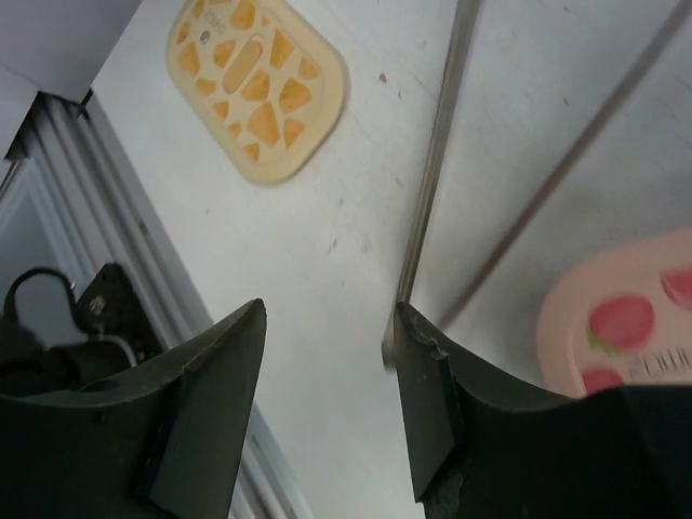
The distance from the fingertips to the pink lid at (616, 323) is 10.7 centimeters.
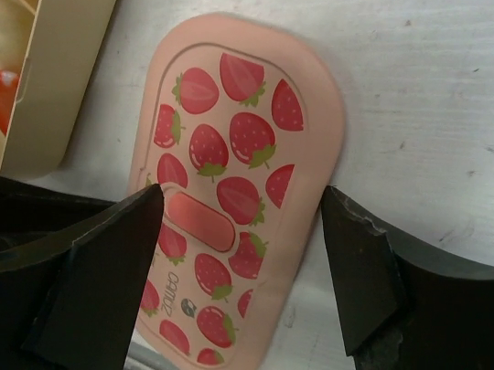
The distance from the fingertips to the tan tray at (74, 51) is 11.6 centimeters.
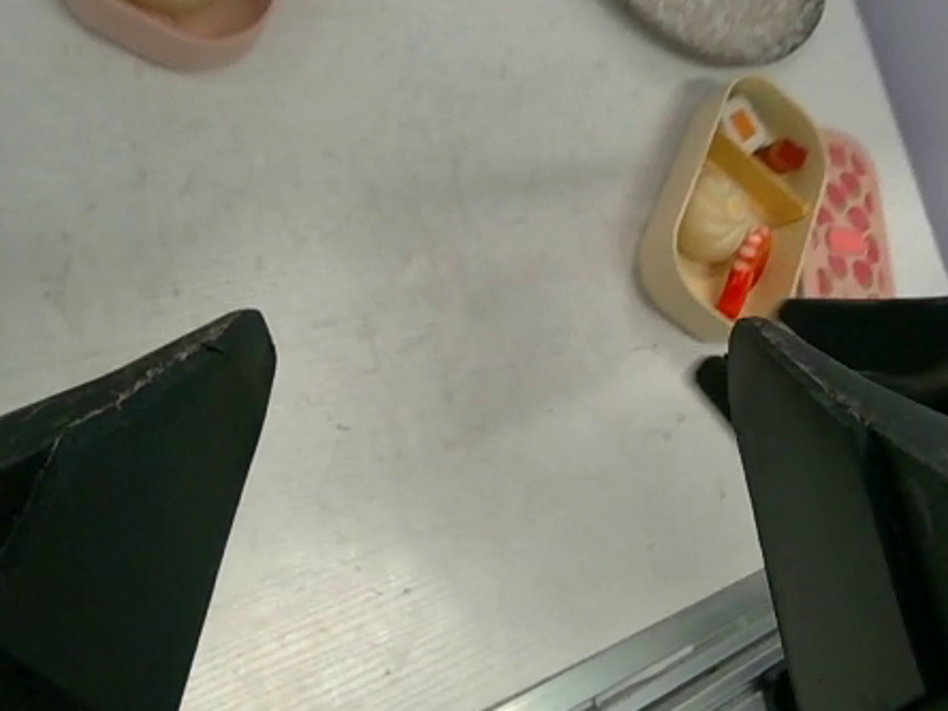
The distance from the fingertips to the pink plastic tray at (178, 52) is 31.8 centimeters.
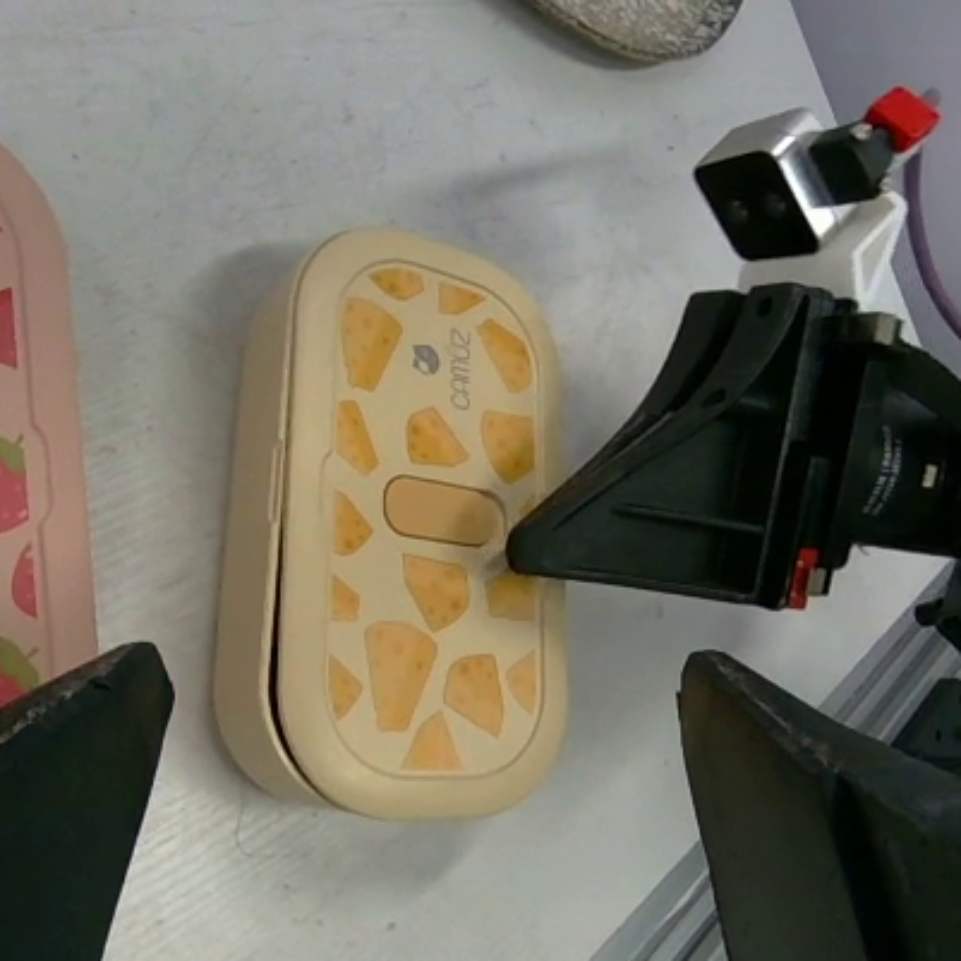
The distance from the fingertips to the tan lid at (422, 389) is 17.1 centimeters.
